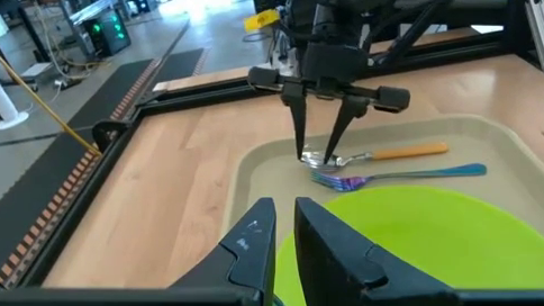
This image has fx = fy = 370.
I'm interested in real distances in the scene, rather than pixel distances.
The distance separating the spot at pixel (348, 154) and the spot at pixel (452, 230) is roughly 0.186 m.
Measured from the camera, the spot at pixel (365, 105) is 0.420 m away.
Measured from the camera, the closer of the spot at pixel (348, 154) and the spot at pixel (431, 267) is the spot at pixel (431, 267).
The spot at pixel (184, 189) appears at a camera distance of 0.529 m.
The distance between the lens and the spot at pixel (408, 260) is 0.361 m.
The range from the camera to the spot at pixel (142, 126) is 0.730 m.
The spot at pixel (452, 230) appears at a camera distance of 0.373 m.
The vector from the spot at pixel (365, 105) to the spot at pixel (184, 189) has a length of 0.280 m.
